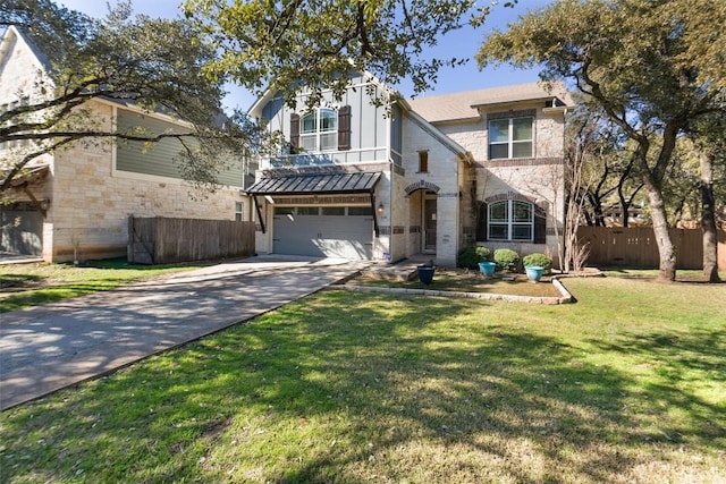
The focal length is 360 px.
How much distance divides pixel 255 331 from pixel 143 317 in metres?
2.47

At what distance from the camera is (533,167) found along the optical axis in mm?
14906

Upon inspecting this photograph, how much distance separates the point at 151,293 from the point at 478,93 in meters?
17.1

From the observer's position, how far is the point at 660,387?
13.8ft

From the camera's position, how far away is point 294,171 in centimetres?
1605

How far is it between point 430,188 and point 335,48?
967 cm

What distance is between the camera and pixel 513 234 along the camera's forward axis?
15383mm

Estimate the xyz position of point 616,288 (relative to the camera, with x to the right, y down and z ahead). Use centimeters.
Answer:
(753, 138, 1066)

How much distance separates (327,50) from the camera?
6180 mm

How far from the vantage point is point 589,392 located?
4.04 m

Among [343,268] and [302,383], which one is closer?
[302,383]

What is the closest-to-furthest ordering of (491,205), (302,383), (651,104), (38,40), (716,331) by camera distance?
(302,383) < (716,331) < (38,40) < (651,104) < (491,205)

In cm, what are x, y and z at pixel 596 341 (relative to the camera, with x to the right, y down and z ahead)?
(379, 162, 584)

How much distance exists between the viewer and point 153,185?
16766 mm

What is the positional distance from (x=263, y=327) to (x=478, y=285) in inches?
275

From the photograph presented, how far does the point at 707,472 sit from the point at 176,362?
5.53 metres

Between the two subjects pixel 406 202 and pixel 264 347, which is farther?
pixel 406 202

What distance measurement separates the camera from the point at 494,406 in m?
3.72

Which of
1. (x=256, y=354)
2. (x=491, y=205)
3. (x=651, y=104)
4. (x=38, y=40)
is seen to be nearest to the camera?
(x=256, y=354)

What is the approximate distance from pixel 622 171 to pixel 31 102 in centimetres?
2794

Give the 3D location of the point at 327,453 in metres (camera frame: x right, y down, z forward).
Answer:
(-0.29, 1.73, 2.94)

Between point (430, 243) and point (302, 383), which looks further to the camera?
point (430, 243)

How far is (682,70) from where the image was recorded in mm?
11023
